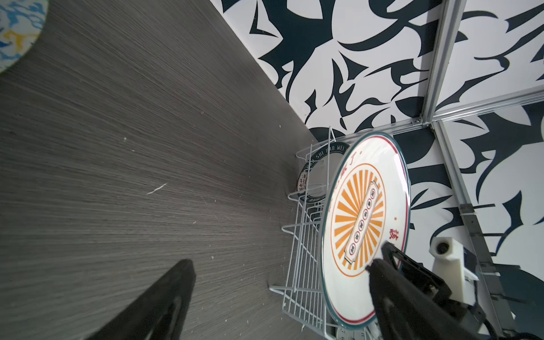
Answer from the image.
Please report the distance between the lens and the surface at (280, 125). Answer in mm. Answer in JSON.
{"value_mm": 526}
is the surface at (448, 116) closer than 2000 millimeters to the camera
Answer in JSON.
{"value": true}
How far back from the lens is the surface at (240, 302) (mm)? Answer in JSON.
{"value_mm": 286}
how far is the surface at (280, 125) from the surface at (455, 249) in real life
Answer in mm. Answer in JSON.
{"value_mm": 413}
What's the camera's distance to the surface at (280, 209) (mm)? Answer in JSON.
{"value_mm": 442}
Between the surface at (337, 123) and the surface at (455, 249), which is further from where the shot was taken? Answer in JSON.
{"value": "surface at (337, 123)"}
